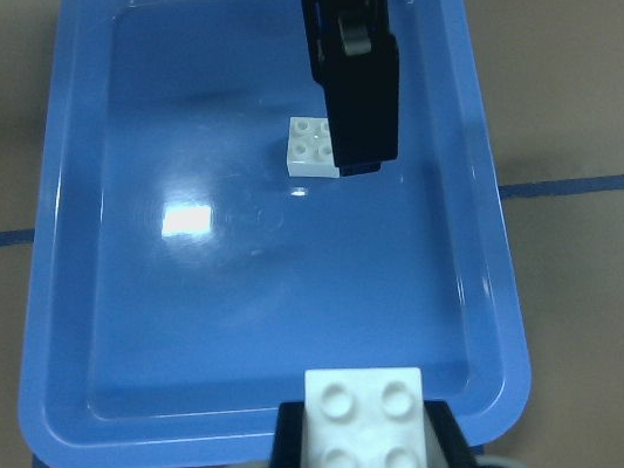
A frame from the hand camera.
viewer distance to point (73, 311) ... 31.6 cm
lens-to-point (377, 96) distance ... 21.1 cm
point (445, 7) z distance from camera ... 34.4 cm
